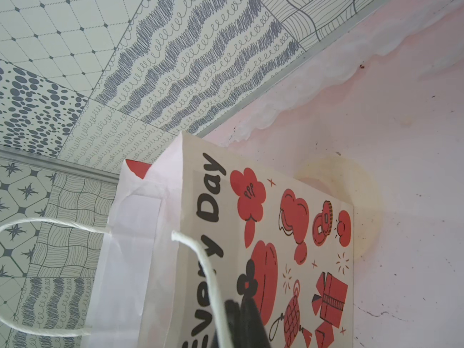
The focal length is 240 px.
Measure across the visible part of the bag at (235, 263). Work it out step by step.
Actual size: about 27.8 cm
Edge pixels: (98, 263), (351, 263)
Size in pixels = 351 - 98 = 253 px
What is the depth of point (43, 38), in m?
0.429
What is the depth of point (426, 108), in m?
0.288
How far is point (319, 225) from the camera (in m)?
0.254
